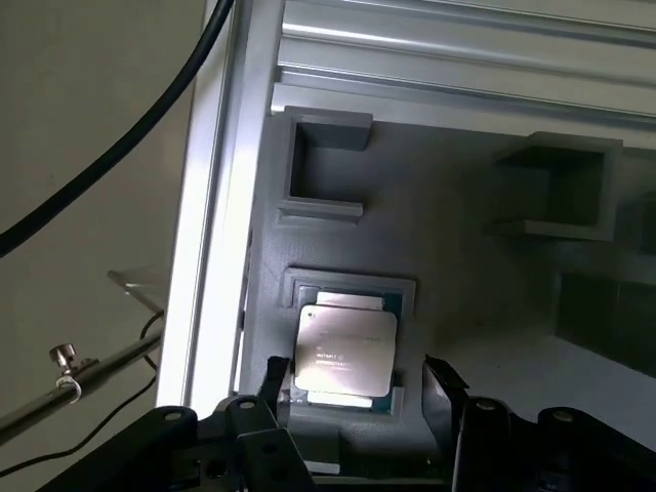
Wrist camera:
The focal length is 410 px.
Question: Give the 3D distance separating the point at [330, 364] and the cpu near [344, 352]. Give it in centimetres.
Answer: 0.8 cm

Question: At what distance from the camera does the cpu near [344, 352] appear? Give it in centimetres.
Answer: 17.3 cm

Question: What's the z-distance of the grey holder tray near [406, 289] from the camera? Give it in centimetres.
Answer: 17.5 cm

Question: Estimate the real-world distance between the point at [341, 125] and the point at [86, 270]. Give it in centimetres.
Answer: 111.6 cm

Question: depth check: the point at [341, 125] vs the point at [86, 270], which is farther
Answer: the point at [86, 270]

